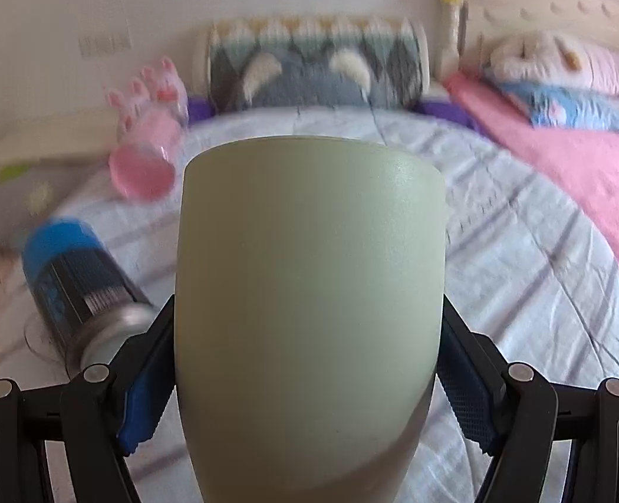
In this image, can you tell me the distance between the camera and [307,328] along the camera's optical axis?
73 millimetres

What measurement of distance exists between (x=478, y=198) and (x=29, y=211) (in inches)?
45.07

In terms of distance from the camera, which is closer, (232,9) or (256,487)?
(256,487)

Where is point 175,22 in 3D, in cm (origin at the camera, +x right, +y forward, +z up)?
(-49.3, 106.9, 81.9)

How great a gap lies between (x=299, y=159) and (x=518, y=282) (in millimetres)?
229

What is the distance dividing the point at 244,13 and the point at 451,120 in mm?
799

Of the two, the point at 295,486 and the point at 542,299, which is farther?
the point at 542,299

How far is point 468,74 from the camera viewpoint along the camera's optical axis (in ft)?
3.675

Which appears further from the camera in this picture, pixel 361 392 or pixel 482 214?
pixel 482 214

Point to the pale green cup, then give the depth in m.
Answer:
(308,323), 0.073 m

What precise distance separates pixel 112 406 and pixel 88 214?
306 mm

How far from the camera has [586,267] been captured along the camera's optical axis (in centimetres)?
24.0

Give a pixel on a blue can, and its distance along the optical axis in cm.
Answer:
[78,282], 16.4 cm

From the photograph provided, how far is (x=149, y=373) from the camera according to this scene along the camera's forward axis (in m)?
0.079

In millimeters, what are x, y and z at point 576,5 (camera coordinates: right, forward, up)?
(1055, 873, 900)

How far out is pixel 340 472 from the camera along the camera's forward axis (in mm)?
76

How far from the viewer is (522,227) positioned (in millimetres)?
284

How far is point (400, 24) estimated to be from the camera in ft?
3.226

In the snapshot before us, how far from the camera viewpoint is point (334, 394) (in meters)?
0.074
